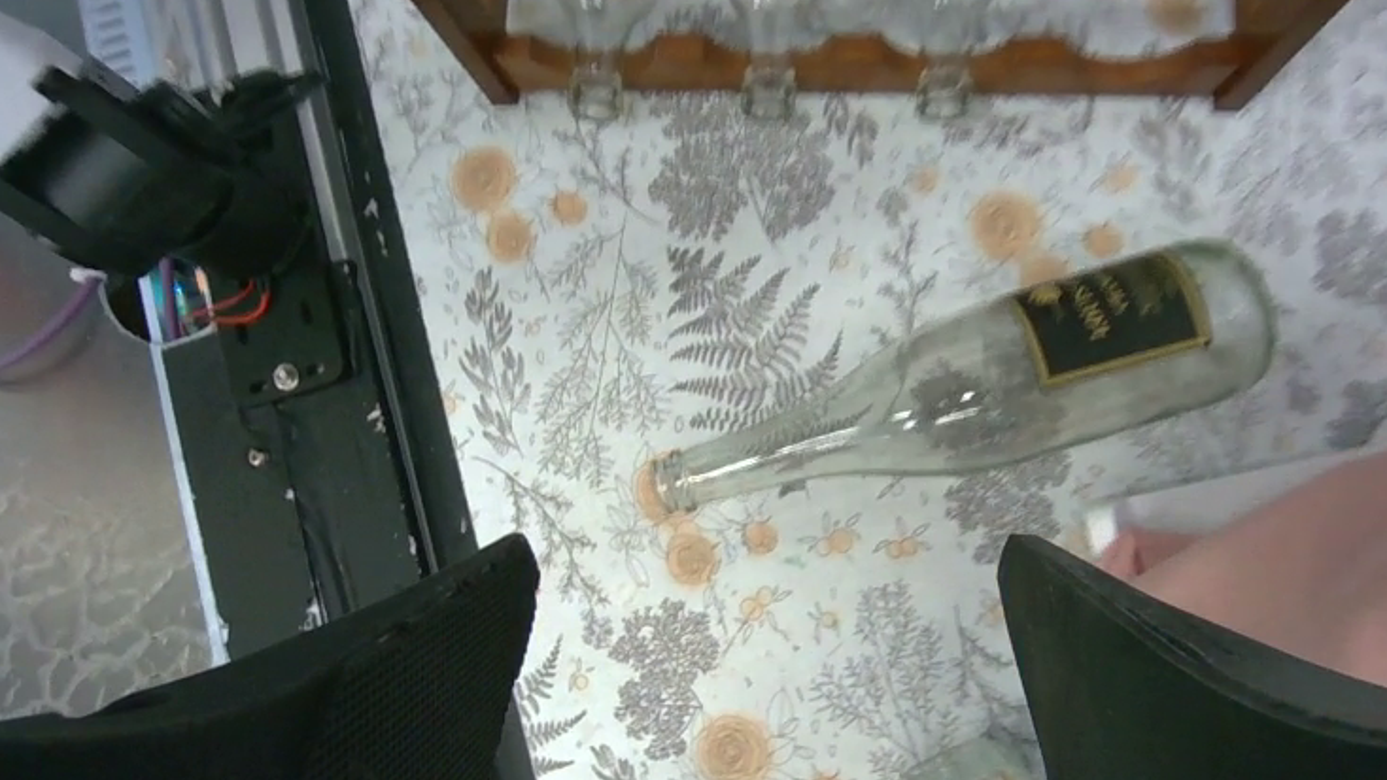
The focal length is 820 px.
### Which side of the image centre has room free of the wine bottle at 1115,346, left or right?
left

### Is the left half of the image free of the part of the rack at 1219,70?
yes

